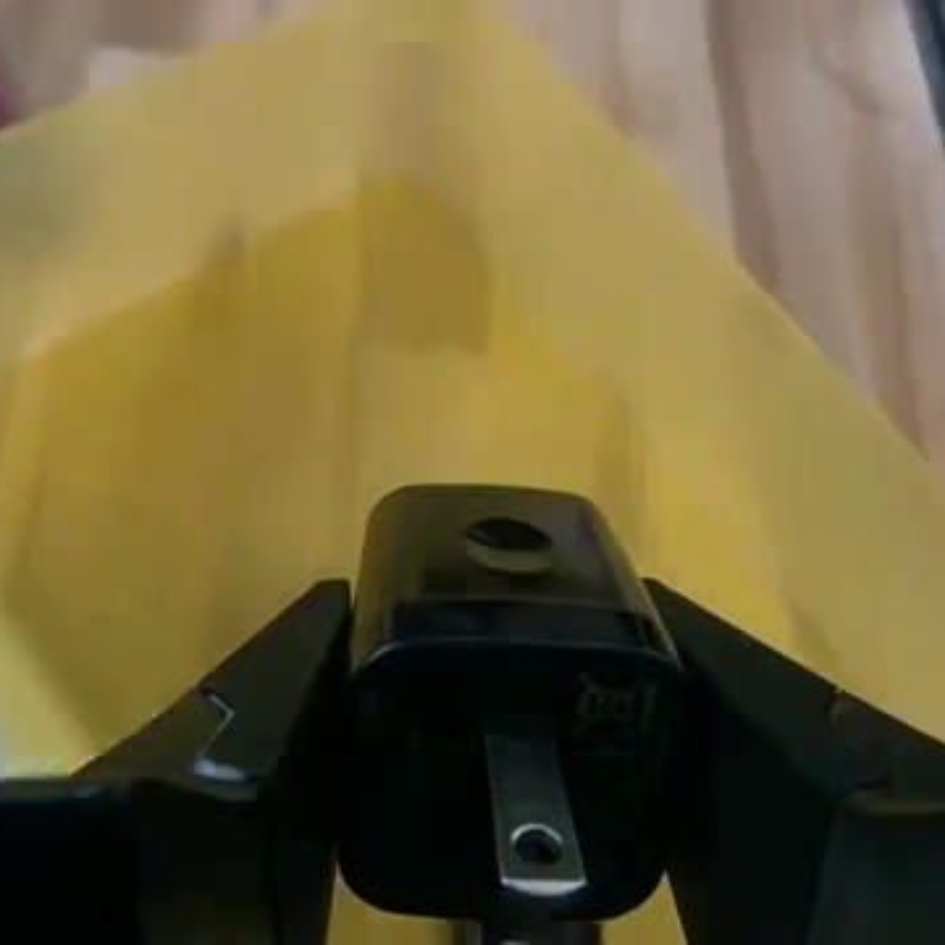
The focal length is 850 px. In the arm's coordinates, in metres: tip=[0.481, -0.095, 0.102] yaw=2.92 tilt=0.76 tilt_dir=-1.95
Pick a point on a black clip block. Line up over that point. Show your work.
Black clip block: pixel (505, 654)
Spot straight below the gripper: (509, 628)
Gap right in the picture ≈ -0.008 m
Gap up in the picture ≈ -0.010 m
Picture right, in the arm's axes = (cos(yaw), sin(yaw)) = (cos(2.92), sin(2.92)) = (-0.976, 0.220)
Picture up, in the arm's axes = (-sin(yaw), cos(yaw)) = (-0.220, -0.976)
Move = gap right · picture right + gap up · picture up = -0.008 · (-0.976, 0.220) + (-0.010) · (-0.220, -0.976) = (0.010, 0.008) m
Goal = tip + move = (0.481, -0.095) + (0.010, 0.008) = (0.491, -0.087) m
Length of the move = √(0.010² + 0.008²) = 0.013 m
Lined up before moving (within 0.02 m)? 0.013 < 0.02, so yes
